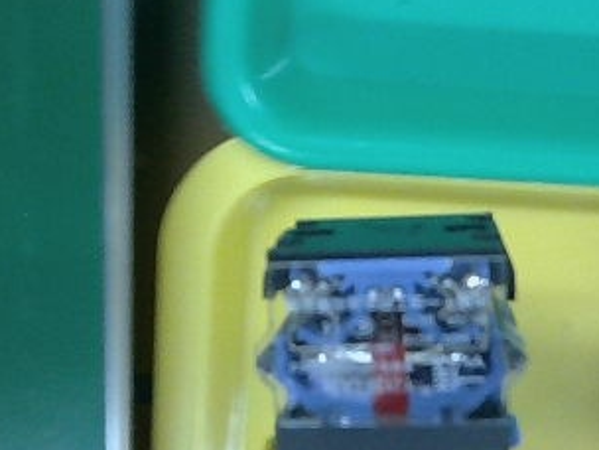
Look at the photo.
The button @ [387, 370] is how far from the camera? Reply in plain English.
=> Seen from the camera, the button @ [387, 370] lies at a depth of 117 millimetres.
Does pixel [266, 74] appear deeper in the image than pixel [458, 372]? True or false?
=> true
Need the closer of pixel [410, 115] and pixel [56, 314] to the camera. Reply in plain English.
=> Between pixel [410, 115] and pixel [56, 314], the lens is nearest to pixel [56, 314].
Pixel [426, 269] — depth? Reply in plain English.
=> Pixel [426, 269] appears at a camera distance of 118 millimetres.
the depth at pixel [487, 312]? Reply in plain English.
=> Seen from the camera, pixel [487, 312] lies at a depth of 117 millimetres.
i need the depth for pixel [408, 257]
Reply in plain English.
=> The camera is separated from pixel [408, 257] by 119 millimetres.
